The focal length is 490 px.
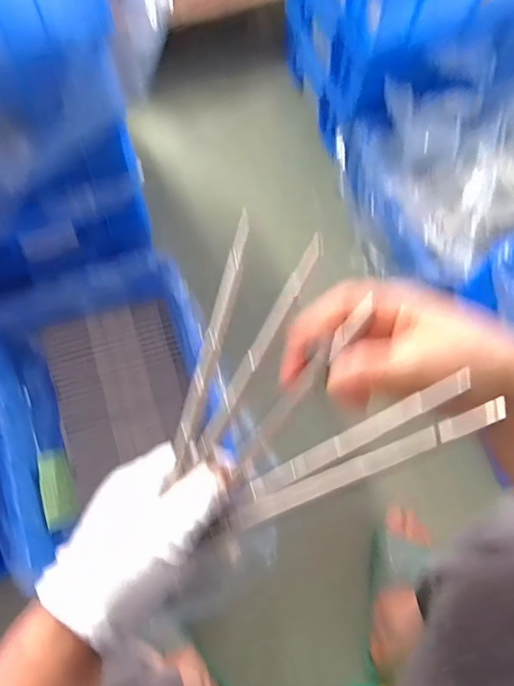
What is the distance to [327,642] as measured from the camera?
0.652 meters

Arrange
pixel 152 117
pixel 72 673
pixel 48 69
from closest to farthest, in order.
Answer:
pixel 72 673 < pixel 48 69 < pixel 152 117

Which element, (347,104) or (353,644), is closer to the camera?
(353,644)

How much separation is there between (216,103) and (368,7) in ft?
1.183

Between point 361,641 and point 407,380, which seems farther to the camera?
point 361,641

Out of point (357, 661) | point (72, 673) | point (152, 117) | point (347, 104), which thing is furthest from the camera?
point (152, 117)

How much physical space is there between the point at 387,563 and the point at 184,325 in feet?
1.449

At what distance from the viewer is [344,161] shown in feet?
2.743

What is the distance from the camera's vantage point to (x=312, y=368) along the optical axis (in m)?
0.271

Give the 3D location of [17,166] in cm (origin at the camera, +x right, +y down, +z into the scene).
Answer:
(-26.4, -19.1, 53.4)

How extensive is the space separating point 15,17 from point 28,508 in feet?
1.761

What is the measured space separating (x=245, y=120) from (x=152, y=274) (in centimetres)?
41.6

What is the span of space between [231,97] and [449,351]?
0.919m

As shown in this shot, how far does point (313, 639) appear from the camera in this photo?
2.132 feet

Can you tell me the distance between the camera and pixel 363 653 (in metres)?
0.650

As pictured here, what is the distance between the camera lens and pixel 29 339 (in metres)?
0.759

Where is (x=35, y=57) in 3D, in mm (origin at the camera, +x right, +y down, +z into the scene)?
(-192, -245, 432)

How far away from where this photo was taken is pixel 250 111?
99.8 cm

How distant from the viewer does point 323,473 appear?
25.2 cm

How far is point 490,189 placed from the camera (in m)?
0.773

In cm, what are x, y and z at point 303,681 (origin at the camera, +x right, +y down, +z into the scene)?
(6.4, 46.0, 62.3)

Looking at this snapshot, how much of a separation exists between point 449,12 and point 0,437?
0.838m

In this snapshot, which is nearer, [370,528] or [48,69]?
[48,69]
